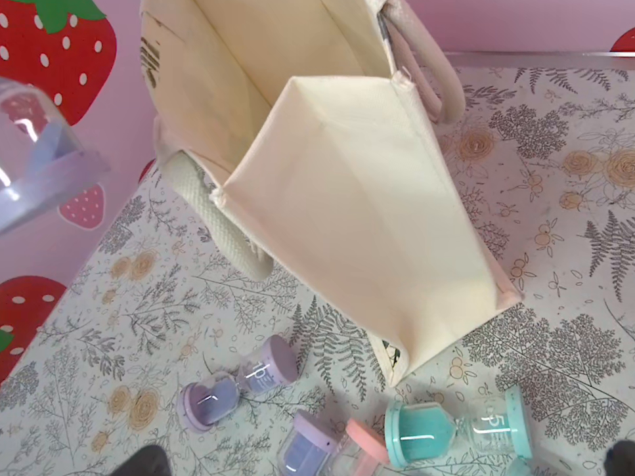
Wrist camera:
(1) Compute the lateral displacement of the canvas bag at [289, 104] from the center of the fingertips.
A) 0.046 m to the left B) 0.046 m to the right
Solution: A) 0.046 m to the left
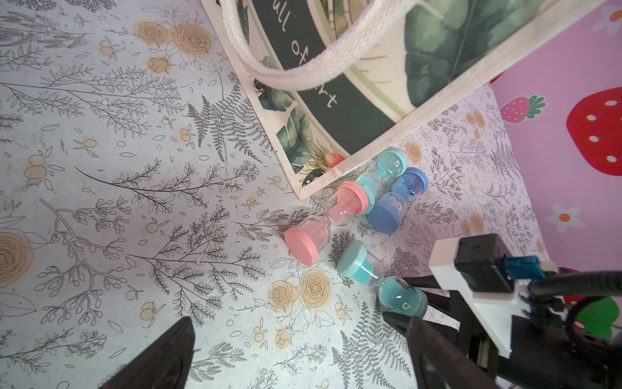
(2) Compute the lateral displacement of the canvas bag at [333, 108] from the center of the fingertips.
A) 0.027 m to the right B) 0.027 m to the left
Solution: A) 0.027 m to the right
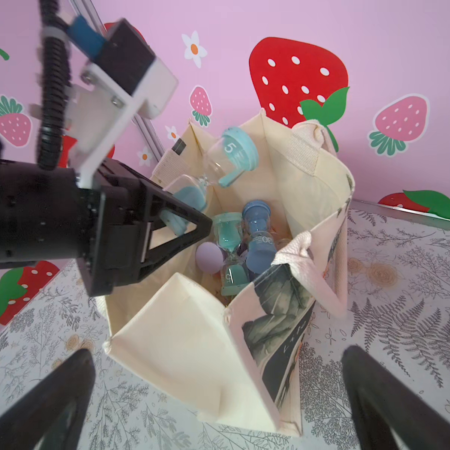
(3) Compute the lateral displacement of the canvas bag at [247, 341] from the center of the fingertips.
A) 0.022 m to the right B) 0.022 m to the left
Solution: A) 0.022 m to the right
